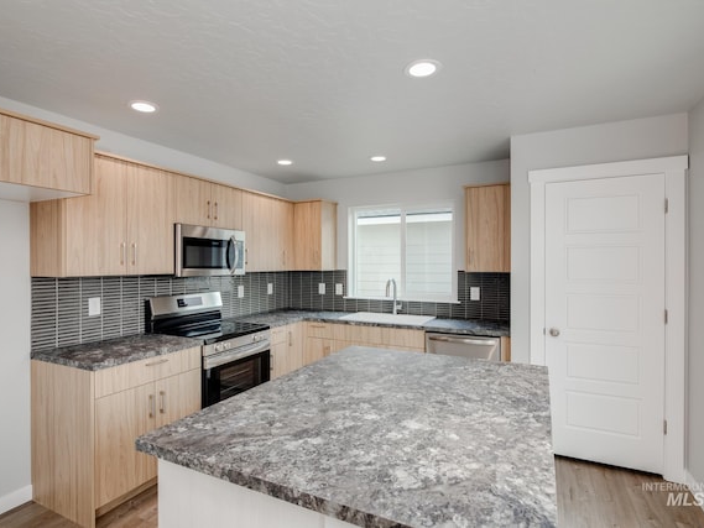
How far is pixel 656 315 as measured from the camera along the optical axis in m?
2.67

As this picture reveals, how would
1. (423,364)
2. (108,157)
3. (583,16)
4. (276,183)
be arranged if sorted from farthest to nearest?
(276,183)
(108,157)
(423,364)
(583,16)

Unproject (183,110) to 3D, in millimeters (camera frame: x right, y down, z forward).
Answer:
(-1083, -984, 2385)

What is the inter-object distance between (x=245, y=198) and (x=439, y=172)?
79.9 inches

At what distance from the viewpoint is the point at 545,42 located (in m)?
1.72

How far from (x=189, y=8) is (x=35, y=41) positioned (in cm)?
79

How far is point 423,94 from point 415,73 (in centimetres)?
27

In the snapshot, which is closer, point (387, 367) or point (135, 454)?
point (387, 367)

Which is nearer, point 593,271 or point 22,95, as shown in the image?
point 22,95

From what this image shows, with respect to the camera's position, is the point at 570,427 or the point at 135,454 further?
the point at 570,427

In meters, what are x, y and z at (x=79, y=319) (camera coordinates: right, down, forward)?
(-1.89, 0.39, 2.55)

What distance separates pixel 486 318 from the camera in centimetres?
380

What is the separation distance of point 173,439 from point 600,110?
2.99 metres

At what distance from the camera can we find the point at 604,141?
2.78 m

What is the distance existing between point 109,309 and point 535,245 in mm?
3242

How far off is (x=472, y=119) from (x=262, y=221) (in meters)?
2.23

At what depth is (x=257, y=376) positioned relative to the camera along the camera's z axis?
3275 millimetres

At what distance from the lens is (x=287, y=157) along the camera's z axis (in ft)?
11.7

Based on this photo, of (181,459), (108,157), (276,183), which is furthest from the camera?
(276,183)

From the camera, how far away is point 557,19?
5.09 feet

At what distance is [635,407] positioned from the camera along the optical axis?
2735mm

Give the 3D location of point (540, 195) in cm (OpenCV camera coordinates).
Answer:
(143, -52, 295)

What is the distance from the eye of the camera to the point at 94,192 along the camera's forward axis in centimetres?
224
